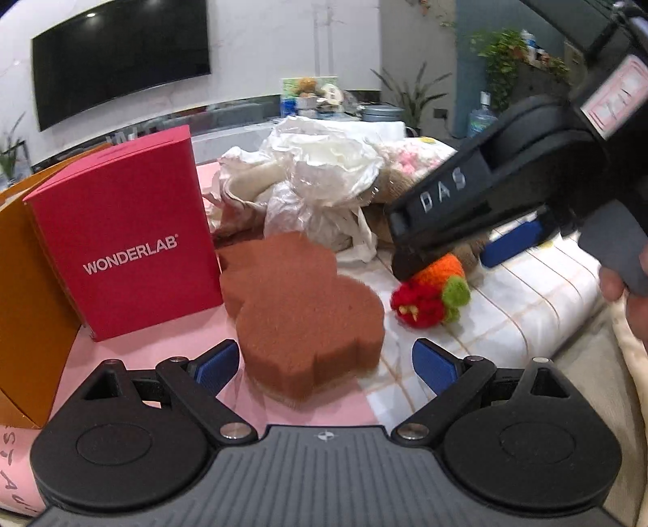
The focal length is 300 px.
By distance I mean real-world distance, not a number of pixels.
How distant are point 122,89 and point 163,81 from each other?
9.68 inches

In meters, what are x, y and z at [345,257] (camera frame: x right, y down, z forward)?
(0.017, -0.011, 0.232)

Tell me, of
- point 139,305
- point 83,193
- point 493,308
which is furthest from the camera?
point 493,308

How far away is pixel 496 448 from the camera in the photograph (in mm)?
50

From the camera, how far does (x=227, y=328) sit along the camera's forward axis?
18.1cm

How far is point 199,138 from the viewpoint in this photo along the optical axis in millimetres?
1458

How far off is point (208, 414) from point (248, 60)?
6.314ft

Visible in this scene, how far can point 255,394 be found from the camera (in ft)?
0.462

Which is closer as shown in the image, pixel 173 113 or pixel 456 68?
pixel 173 113

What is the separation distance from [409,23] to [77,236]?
2.398 m

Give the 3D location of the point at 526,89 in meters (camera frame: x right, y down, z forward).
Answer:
(1.797, -1.619, 1.873)

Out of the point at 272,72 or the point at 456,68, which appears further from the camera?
the point at 456,68

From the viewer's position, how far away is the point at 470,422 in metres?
0.059

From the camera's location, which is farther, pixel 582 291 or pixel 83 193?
pixel 582 291

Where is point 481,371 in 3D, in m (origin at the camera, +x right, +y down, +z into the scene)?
(0.051, 0.032, 0.085)

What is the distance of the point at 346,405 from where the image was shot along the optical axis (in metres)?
0.137

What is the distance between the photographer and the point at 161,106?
139.5cm

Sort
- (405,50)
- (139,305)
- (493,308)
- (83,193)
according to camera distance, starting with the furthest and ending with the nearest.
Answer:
(405,50), (493,308), (139,305), (83,193)

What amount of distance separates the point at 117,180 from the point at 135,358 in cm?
10.8

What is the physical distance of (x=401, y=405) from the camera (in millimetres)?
136

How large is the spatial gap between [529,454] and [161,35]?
1.919 metres

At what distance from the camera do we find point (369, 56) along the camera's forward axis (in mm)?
1655

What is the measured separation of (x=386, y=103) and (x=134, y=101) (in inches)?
65.40
